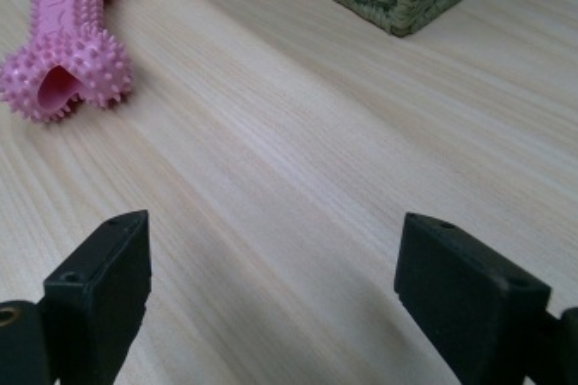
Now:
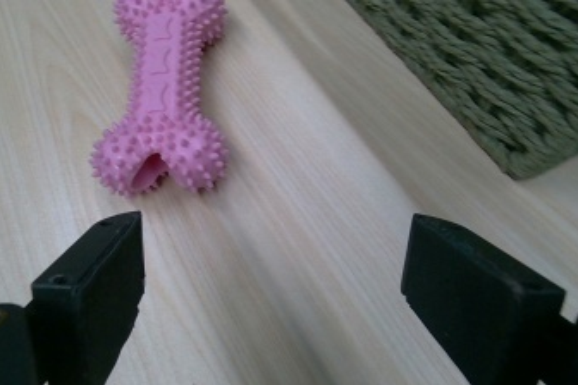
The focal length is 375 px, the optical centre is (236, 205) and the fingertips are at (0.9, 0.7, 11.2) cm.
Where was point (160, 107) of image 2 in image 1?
[58, 27]
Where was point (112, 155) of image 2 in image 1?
[12, 71]
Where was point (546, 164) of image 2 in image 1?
[415, 7]
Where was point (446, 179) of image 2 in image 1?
[340, 50]
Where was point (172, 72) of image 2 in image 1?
[68, 1]
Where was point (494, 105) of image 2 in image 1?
out of view
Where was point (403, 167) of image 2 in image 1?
[300, 50]
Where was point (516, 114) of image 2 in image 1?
out of view
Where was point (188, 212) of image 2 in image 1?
[102, 127]
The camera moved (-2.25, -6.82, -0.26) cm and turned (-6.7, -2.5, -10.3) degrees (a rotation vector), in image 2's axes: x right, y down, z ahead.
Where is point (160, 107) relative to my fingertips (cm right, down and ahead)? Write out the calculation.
Match in image 1: (58, 27)
Lens distortion: small
Without the rotation = (58, 27) rotated by (6.7, 2.5, 10.3) degrees = (106, -56)
Shift in y = -56 − 107 = -163 px
Pixels from centre = -56 − 205 = -261 px
Depth = (focal length × move down − pixels from centre × move ahead) / shift = (375 × (-6.82) − (-261) × (-0.26)) / (-163) = (-2557.5 − 67.86) / (-163) = -2625.36 / (-163) = 16.1 cm
Right of the camera = (x − centre x) × depth / focal length = (160 − 236) × 16.1 / 375 = -3.3 cm
Down from the camera = (y − centre y) × depth / focal length = (107 − 205) × 16.1 / 375 = -4.2 cm
Offset = (right, down, depth) − fingertips = (-3.3, -4.2, 16.1) − (0.9, 0.7, 11.2) = (-4.2, -4.9, 4.9) cm
Between the fingers? no
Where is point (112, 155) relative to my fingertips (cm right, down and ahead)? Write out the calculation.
Match in image 1: (12, 71)
Lens distortion: small
Without the rotation = (12, 71) rotated by (6.7, 2.5, 10.3) degrees = (54, -15)
Shift in y = -15 − 155 = -170 px
Pixels from centre = -15 − 205 = -220 px
Depth = (focal length × move down − pixels from centre × move ahead) / shift = (375 × (-6.82) − (-220) × (-0.26)) / (-170) = (-2557.5 − 57.2) / (-170) = -2614.7 / (-170) = 15.4 cm
Right of the camera = (x − centre x) × depth / focal length = (112 − 236) × 15.4 / 375 = -5.1 cm
Down from the camera = (y − centre y) × depth / focal length = (155 − 205) × 15.4 / 375 = -2.1 cm
Offset = (right, down, depth) − fingertips = (-5.1, -2.1, 15.4) − (0.9, 0.7, 11.2) = (-6.0, -2.8, 4.2) cm
Between the fingers? no
